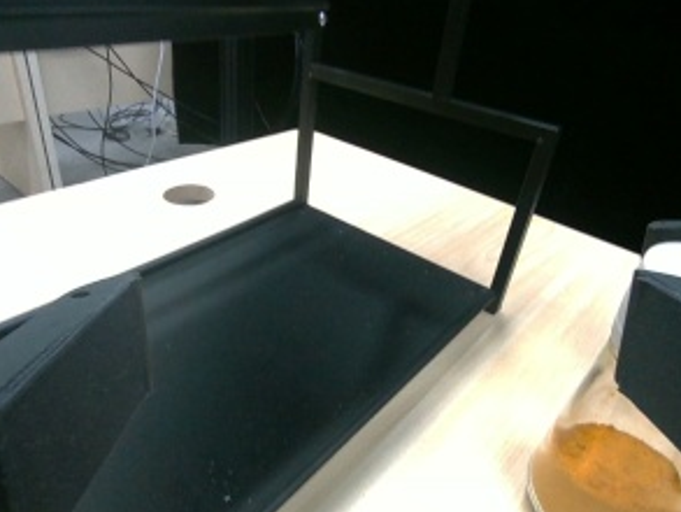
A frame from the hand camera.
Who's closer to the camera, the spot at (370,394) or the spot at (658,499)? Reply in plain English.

Should be the spot at (658,499).

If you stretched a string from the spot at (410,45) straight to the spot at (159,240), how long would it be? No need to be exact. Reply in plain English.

They're about 73 cm apart.

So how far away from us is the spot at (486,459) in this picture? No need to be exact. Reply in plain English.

Estimated at 25 cm.

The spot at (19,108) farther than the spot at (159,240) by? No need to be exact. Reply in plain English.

Estimated 101 cm.

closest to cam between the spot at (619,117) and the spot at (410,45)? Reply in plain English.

The spot at (619,117) is the nearer one.

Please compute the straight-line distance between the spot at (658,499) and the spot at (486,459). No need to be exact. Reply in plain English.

It's about 8 cm.

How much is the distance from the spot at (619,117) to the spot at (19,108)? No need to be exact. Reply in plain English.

About 150 cm apart.

